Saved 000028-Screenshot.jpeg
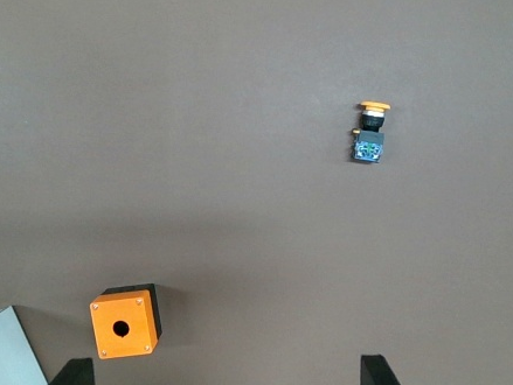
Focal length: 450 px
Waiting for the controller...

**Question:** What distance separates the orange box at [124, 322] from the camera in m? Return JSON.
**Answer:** {"value_m": 0.600}

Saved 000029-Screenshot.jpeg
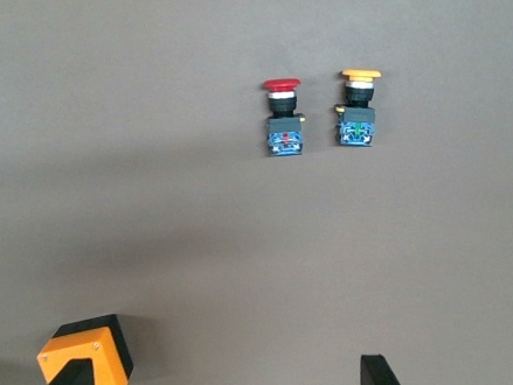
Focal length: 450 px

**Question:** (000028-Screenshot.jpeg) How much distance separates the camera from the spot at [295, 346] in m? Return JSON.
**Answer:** {"value_m": 0.653}

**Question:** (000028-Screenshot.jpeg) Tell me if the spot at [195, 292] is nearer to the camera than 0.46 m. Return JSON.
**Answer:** {"value": false}

